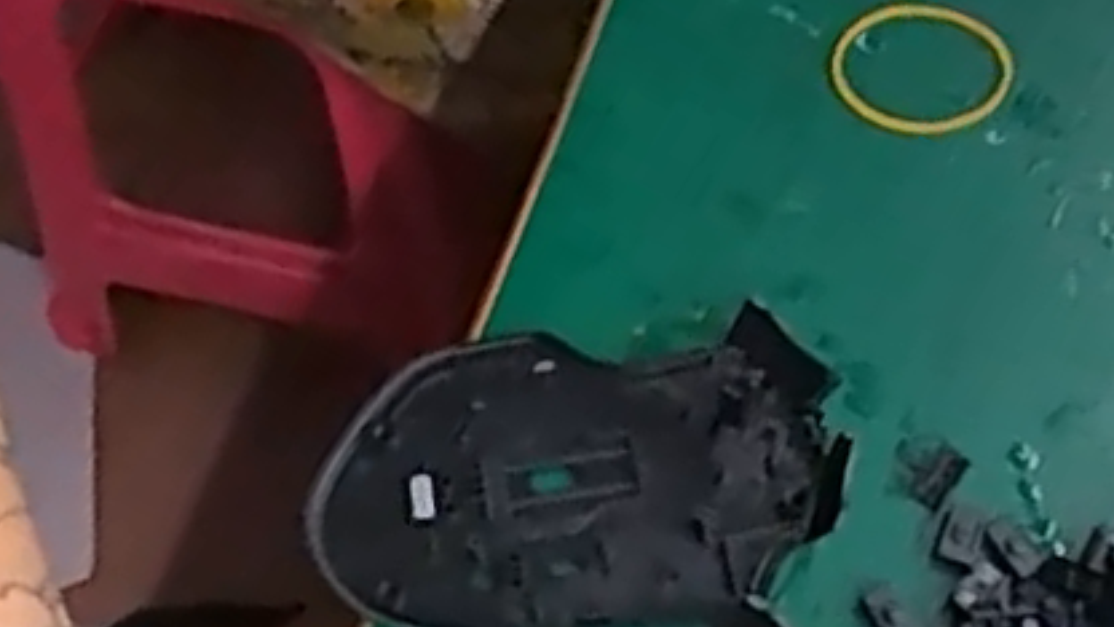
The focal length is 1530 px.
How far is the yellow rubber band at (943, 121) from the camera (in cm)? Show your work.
Endpoints: (825, 68), (1016, 68)
Real size ≈ 5.1 cm
Size in pixels = 1016 - 825 = 191 px
Distance from the camera = focal length * real size / size in pixels = 1530 * 5.1 / 191 = 40.9 cm
